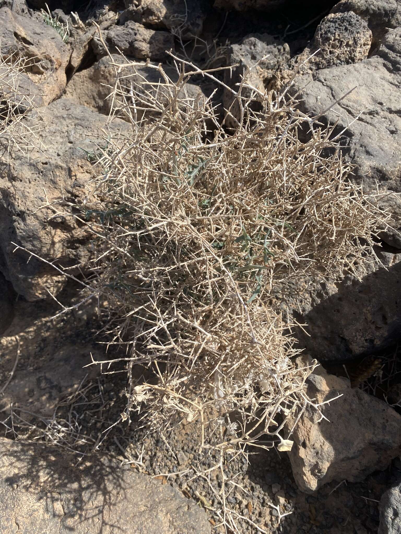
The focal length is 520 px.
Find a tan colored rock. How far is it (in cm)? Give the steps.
Position in the image: (104, 79)
Edges: (67, 87), (201, 88)
Span in pixels = √((201 − 67)² + (88 − 87)²) = 134 px
Actual span ≈ 20.6 cm
Depth = focal length × actual span ÷ span in pixels = 520 × 20.6 ÷ 134 = 79.9 cm
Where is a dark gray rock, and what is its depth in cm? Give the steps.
Position in the image: (135, 41)
Edges: (93, 39), (174, 43)
Span in pixels = √((174 − 93)² + (43 − 39)²) = 81 px
Actual span ≈ 12.5 cm
Depth = focal length × actual span ÷ span in pixels = 520 × 12.5 ÷ 81 = 80.2 cm
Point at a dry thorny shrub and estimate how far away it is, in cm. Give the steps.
Position in the image: (215, 251)
Edges: (212, 69), (231, 527)
Span in pixels = √((231 − 212)² + (527 − 69)²) = 458 px
Actual span ≈ 48.9 cm
Depth = focal length × actual span ÷ span in pixels = 520 × 48.9 ÷ 458 = 55.5 cm
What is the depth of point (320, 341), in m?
0.66
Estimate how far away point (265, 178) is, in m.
0.57
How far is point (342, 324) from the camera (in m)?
0.65
